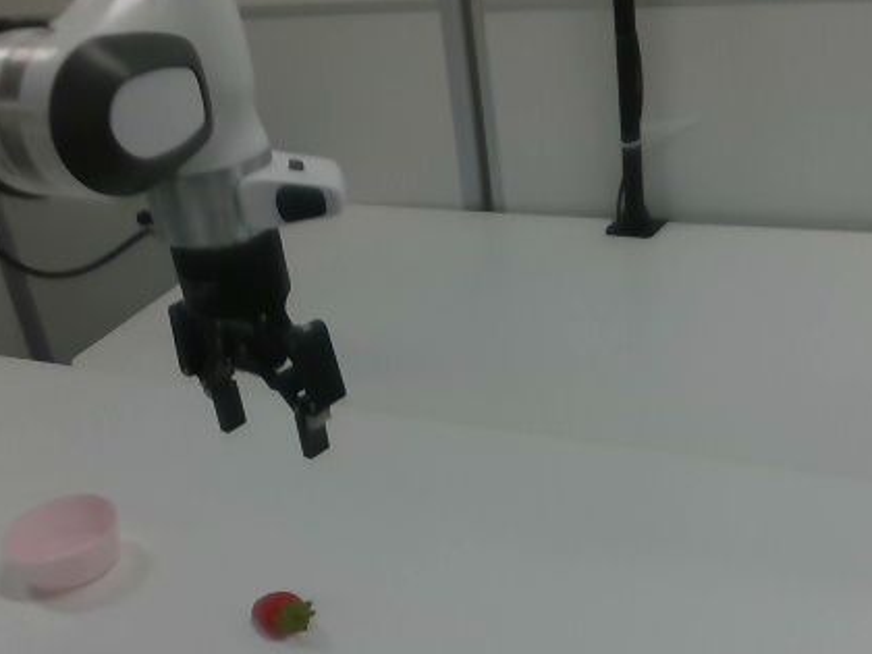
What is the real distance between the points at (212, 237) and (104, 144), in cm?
12.3
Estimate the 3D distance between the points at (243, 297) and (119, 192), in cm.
13.3
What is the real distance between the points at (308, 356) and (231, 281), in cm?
7.1
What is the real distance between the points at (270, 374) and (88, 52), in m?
0.25
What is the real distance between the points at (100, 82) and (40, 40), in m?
0.06
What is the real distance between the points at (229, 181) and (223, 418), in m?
0.21
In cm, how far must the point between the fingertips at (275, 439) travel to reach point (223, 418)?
4.7
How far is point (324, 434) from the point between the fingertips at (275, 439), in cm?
5.7
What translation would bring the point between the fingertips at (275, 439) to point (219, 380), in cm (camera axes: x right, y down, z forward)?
-4.3, -4.4, 0.3
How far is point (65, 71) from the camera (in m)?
0.70
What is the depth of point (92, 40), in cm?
71.7
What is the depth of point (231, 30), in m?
0.79
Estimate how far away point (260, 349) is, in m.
0.89
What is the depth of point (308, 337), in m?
0.86
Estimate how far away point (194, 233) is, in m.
0.83
